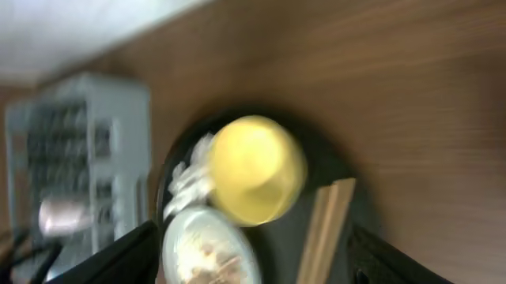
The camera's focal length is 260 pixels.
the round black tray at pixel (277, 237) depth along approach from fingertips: 176 millimetres
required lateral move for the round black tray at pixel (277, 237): Right
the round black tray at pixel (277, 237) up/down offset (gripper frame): 179 millimetres down
